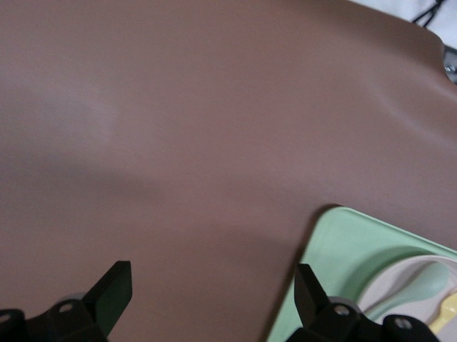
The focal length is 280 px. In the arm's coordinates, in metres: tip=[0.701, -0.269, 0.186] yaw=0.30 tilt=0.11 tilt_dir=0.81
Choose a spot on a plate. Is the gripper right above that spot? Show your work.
Plate: at (397, 274)
Spot straight below the gripper: (208, 218)
Offset right in the picture ≈ 0.248 m
Offset up in the picture ≈ -0.082 m
Picture right, in the arm's axes = (cos(yaw), sin(yaw)) = (cos(0.30), sin(0.30)) = (0.955, 0.296)
Picture up, in the arm's axes = (-sin(yaw), cos(yaw)) = (-0.296, 0.955)
Move = offset right × picture right + offset up × picture up = 0.248 × (0.955, 0.296) + (-0.082) × (-0.296, 0.955) = (0.261, -0.005) m
New position = tip + move = (0.701, -0.269) + (0.261, -0.005) = (0.962, -0.274) m
Distance to move = √(0.261² + (-0.005)²) = 0.261 m
Lined up (within 0.02 m)? 0.261 ≥ 0.02, so no
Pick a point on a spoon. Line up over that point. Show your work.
Spoon: at (430, 281)
Spot straight below the gripper: (208, 218)
Offset right in the picture ≈ 0.285 m
Offset up in the picture ≈ -0.088 m
Picture right, in the arm's axes = (cos(yaw), sin(yaw)) = (cos(0.30), sin(0.30)) = (0.955, 0.296)
Picture up, in the arm's axes = (-sin(yaw), cos(yaw)) = (-0.296, 0.955)
Move = offset right × picture right + offset up × picture up = 0.285 × (0.955, 0.296) + (-0.088) × (-0.296, 0.955) = (0.298, 0.000) m
New position = tip + move = (0.701, -0.269) + (0.298, 0.000) = (0.999, -0.269) m
Distance to move = √(0.298² + 0.000²) = 0.298 m
Lined up already (within 0.02 m)? 0.298 ≥ 0.02, so no
